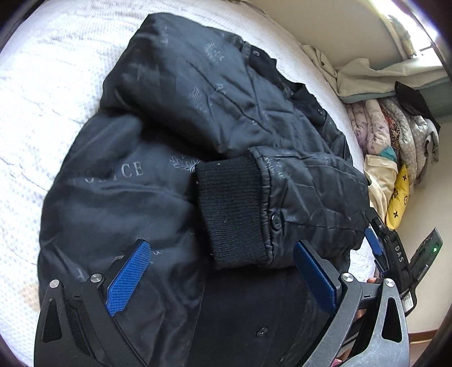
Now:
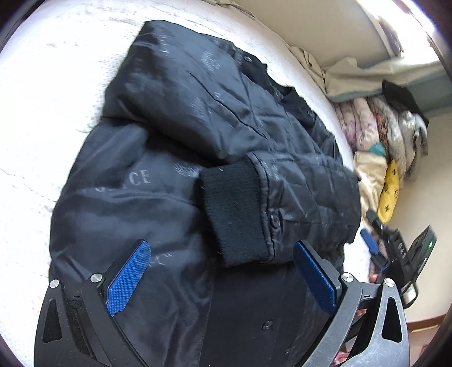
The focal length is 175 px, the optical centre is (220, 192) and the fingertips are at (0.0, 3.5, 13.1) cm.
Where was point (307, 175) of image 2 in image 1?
[314, 174]
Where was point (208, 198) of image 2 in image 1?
[203, 194]
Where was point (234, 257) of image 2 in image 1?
[228, 259]
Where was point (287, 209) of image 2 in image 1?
[290, 210]
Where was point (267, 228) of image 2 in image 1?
[266, 230]
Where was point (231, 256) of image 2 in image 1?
[225, 258]
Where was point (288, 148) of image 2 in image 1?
[296, 146]
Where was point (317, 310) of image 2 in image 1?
[317, 315]
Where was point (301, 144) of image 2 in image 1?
[309, 143]
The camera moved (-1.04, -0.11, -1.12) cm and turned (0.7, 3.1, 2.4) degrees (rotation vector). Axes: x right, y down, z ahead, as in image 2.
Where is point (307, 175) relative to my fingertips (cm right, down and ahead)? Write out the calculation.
In image 1: (314, 174)
Lens distortion: too large to triangulate
Depth ~ 21.2 cm
Right of the camera ~ 11.6 cm
Down from the camera ~ -2.3 cm
Offset = (right, down, depth) - fingertips = (11.6, -2.3, 21.2) - (0.0, 3.5, 13.1) = (11.6, -5.8, 8.1) cm
Would the fingertips close on that exact spot? no
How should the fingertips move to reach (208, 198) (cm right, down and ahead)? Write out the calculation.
In image 1: (203, 194)
Lens distortion: small
Without the rotation = (203, 194) rotated by (-0.7, -3.1, -2.4) degrees = (194, 197)
Parallax in x = 194 - 208 = -14 px
Pixels from centre = 194 - 220 = -26 px
Depth = (focal length * move right - pixels from centre * move ahead) / parallax = (175 * (-1.04) - (-26) * (-1.12)) / (-14) = (-182 - 29.12) / (-14) = -211.12 / (-14) = 15.1 cm
Right of the camera = (x - centre x) * depth / focal length = (208 - 220) * 15.1 / 175 = -1.0 cm
Down from the camera = (y - centre y) * depth / focal length = (198 - 192) * 15.1 / 175 = 0.5 cm
Offset = (right, down, depth) - fingertips = (-1.0, 0.5, 15.1) - (0.0, 3.5, 13.1) = (-1.0, -3.0, 2.0) cm
Would the fingertips close on that exact spot? no
